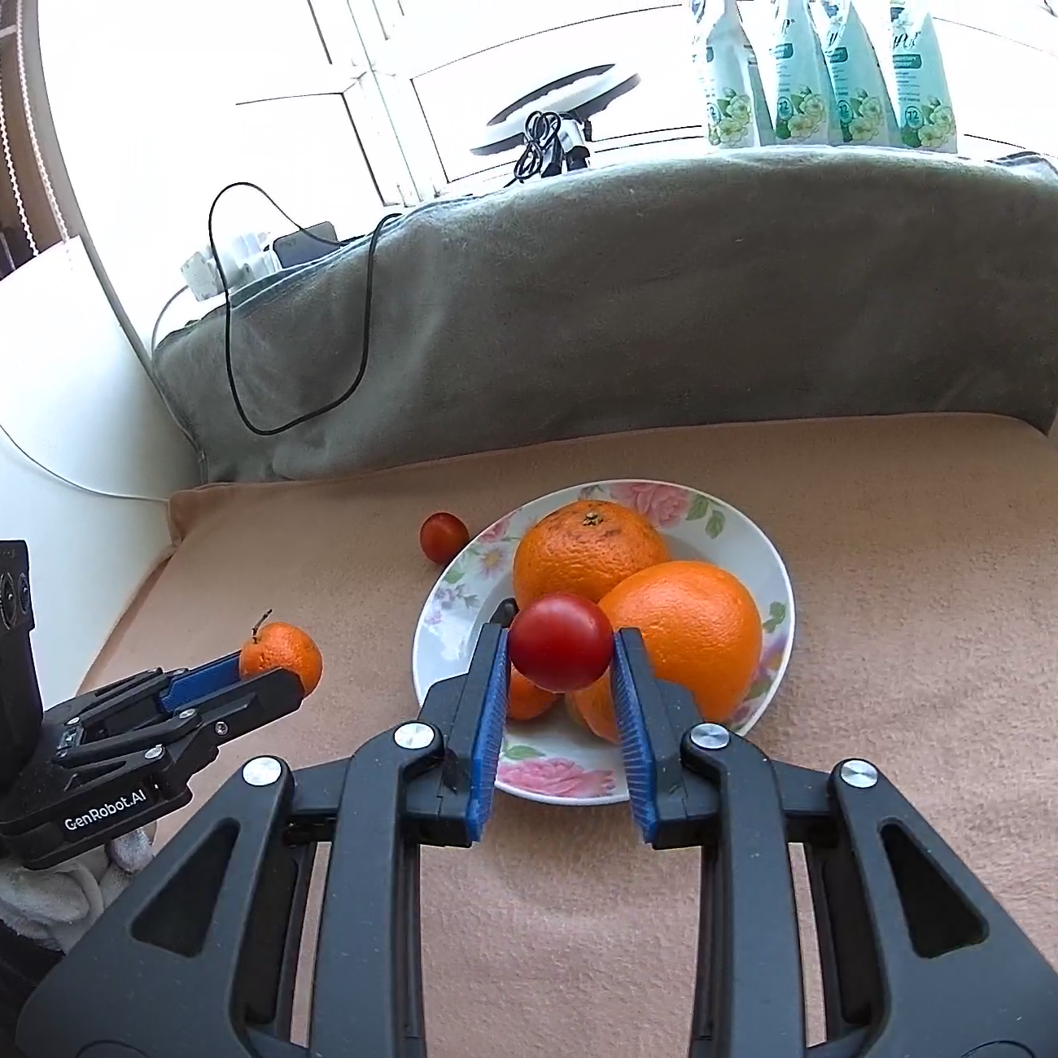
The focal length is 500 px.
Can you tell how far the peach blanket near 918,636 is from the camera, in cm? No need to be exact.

approx. 19 cm

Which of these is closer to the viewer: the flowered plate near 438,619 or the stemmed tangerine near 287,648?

the stemmed tangerine

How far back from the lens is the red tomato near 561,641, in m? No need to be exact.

approx. 0.11 m

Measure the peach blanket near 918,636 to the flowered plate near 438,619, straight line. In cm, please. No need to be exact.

approx. 24 cm

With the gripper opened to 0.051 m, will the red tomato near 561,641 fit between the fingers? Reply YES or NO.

YES

